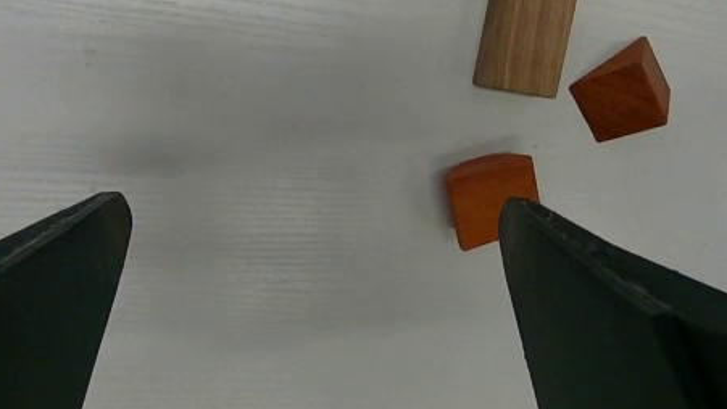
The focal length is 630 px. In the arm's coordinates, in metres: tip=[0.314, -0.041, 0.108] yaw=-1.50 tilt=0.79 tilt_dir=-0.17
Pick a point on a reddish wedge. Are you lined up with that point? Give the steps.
Reddish wedge: at (621, 90)
Going straight down, the gripper lands at: (266, 152)
Offset right in the image: about 0.140 m
Offset up in the image: about 0.024 m
Image right, in the arm's axes = (cos(yaw), sin(yaw)) = (cos(-1.50), sin(-1.50)) = (0.071, -0.997)
Image up, in the arm's axes = (-sin(yaw), cos(yaw)) = (0.997, 0.071)
Move = offset right * image right + offset up * image up = 0.140 * (0.071, -0.997) + 0.024 * (0.997, 0.071) = (0.034, -0.138) m
Target = tip + move = (0.314, -0.041) + (0.034, -0.138) = (0.348, -0.179) m
Length of the move = sqrt(0.034^2 + (-0.138)^2) = 0.142 m
Lined up (within 0.02 m)? 0.142 >= 0.02, so no
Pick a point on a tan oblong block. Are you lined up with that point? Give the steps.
Tan oblong block: at (531, 13)
Going straight down, the gripper lands at: (266, 152)
Offset right in the image: about 0.097 m
Offset up in the image: about 0.053 m
Image right, in the arm's axes = (cos(yaw), sin(yaw)) = (cos(-1.50), sin(-1.50)) = (0.071, -0.997)
Image up, in the arm's axes = (-sin(yaw), cos(yaw)) = (0.997, 0.071)
Move = offset right * image right + offset up * image up = 0.097 * (0.071, -0.997) + 0.053 * (0.997, 0.071) = (0.060, -0.093) m
Target = tip + move = (0.314, -0.041) + (0.060, -0.093) = (0.374, -0.134) m
Length of the move = sqrt(0.060^2 + (-0.093)^2) = 0.111 m
Lined up (within 0.02 m)? 0.111 >= 0.02, so no
